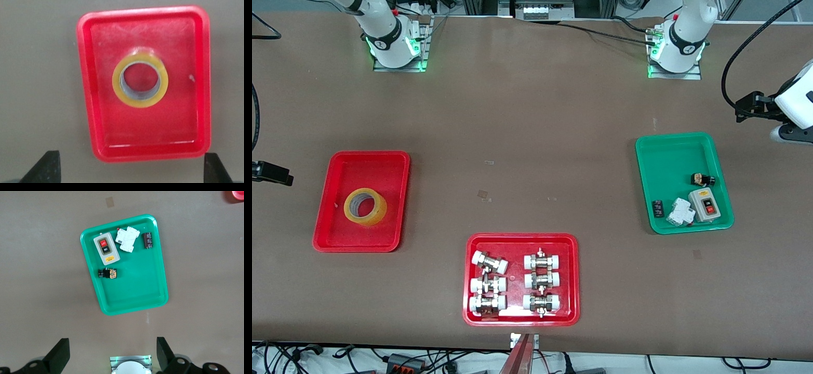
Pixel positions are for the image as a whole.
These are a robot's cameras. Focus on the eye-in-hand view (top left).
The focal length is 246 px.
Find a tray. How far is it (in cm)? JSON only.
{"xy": [188, 112], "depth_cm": 55.6}
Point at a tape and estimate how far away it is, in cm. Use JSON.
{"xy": [139, 102], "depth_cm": 50.1}
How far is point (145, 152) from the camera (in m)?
0.558
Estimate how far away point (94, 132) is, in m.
0.537
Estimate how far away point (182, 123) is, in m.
0.562
